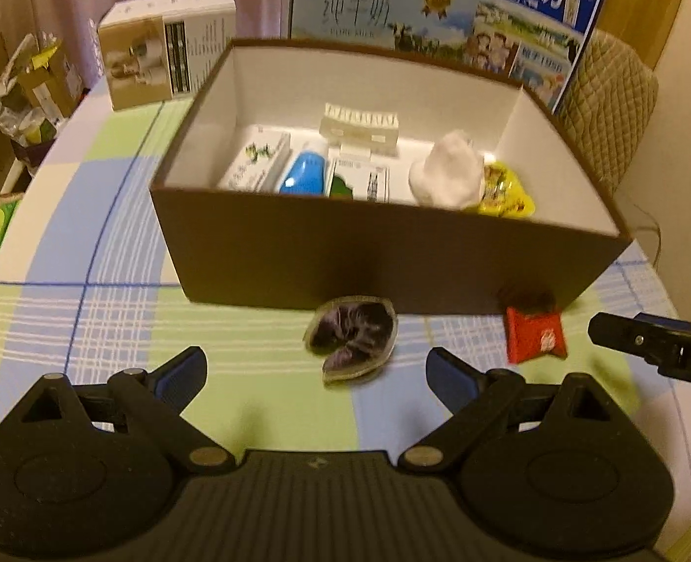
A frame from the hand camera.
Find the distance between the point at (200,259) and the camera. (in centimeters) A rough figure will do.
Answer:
22 centimeters
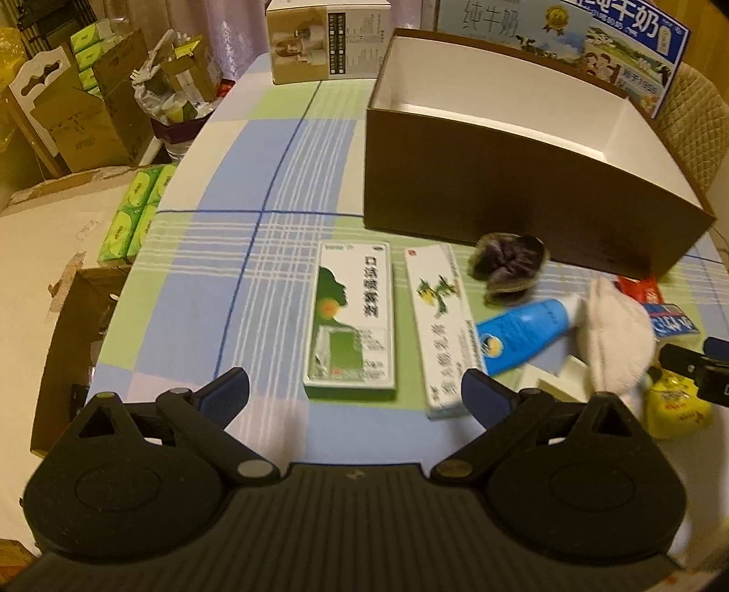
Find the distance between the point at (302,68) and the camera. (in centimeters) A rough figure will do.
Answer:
44 centimeters
